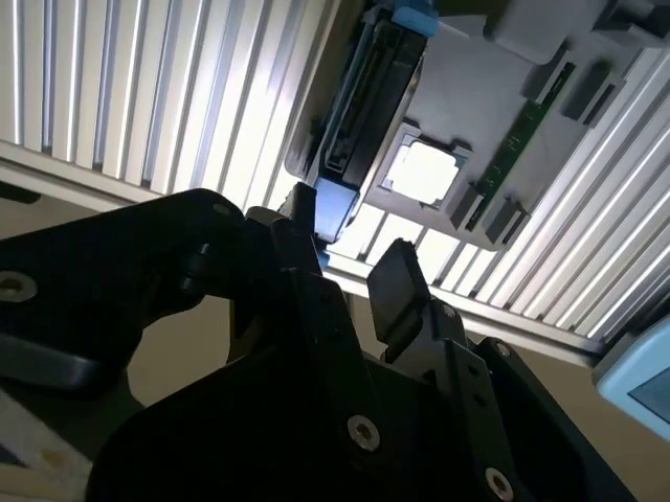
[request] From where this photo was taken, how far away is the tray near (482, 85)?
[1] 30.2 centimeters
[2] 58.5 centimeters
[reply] 1
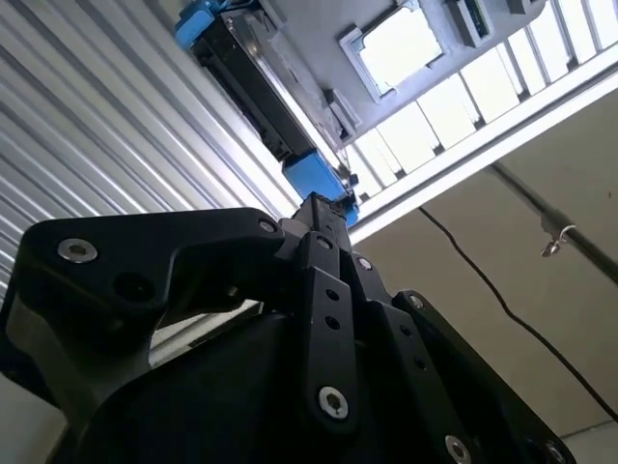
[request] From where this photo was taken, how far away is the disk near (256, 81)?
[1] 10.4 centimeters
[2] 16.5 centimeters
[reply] 2
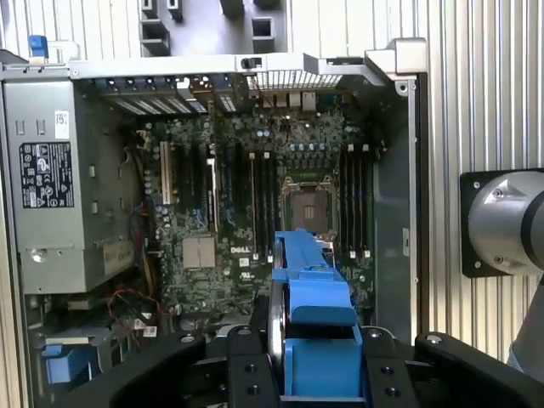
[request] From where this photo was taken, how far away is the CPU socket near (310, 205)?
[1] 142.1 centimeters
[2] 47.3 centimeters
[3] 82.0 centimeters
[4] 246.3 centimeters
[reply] 2
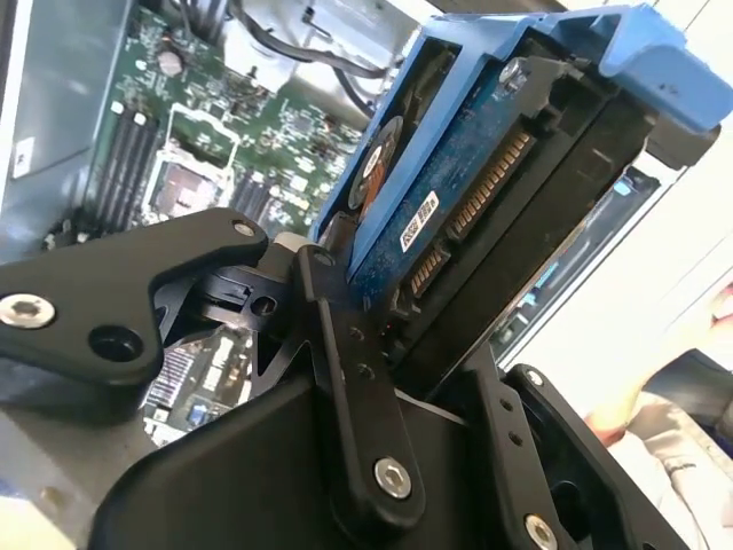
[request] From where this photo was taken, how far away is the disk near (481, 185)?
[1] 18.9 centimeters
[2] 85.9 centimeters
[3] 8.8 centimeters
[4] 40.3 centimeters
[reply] 3
